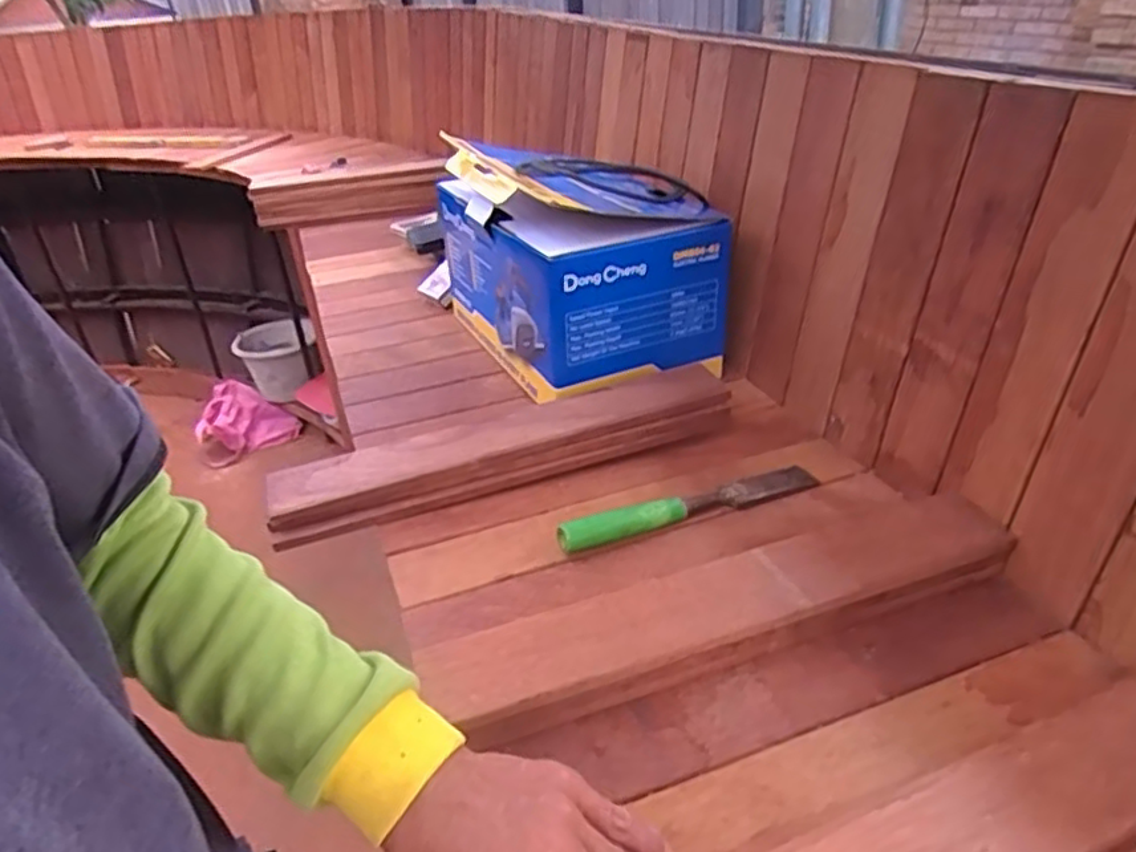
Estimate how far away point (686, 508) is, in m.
0.612
